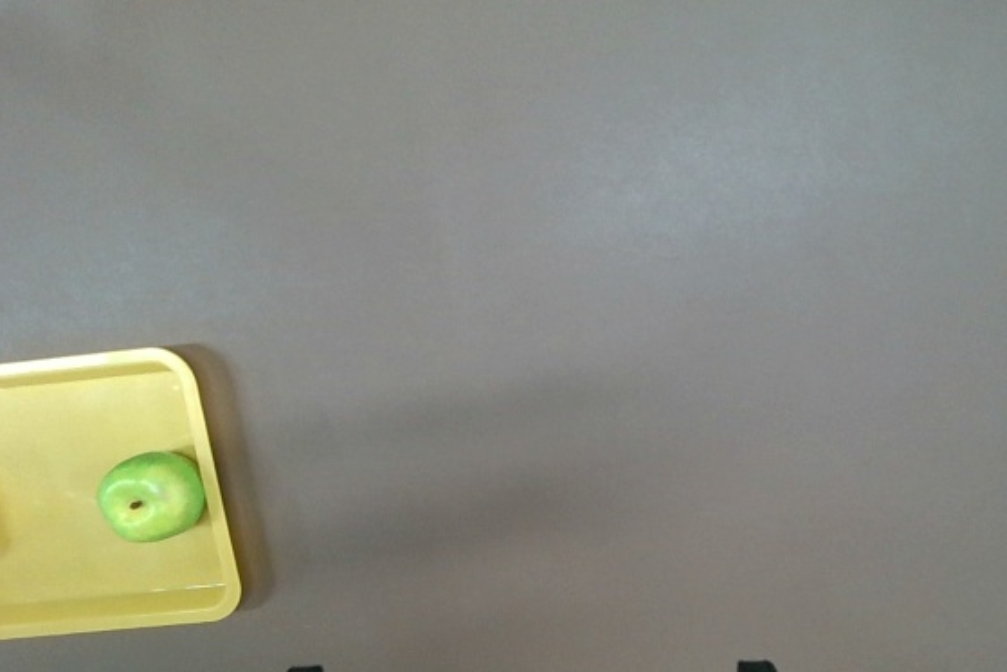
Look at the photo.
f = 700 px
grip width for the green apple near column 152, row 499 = 9 cm
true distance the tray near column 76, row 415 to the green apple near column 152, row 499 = 14 cm
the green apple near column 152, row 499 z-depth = 60 cm
